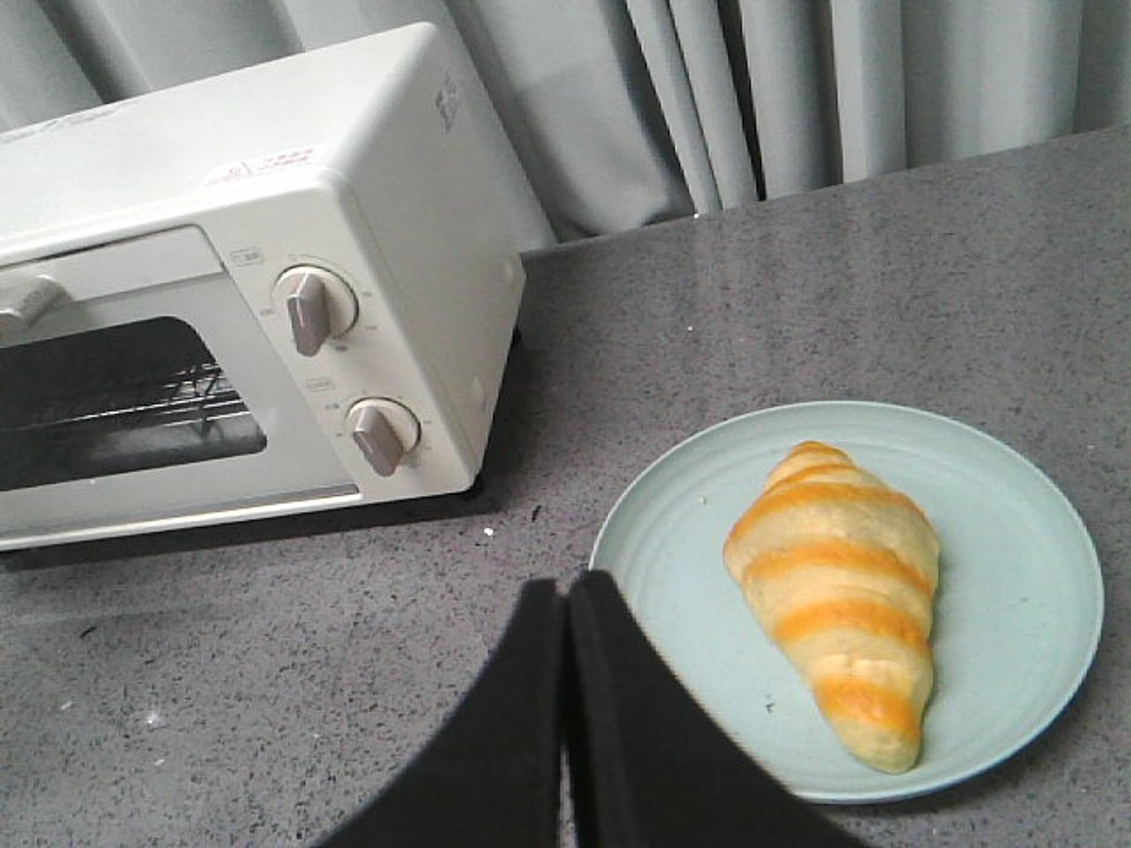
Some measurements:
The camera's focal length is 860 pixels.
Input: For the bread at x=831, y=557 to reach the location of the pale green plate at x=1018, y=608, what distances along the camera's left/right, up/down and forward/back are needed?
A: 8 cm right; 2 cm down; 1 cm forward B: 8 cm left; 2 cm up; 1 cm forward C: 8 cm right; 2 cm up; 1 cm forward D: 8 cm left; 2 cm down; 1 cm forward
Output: A
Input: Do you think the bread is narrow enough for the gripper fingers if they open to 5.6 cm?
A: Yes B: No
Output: B
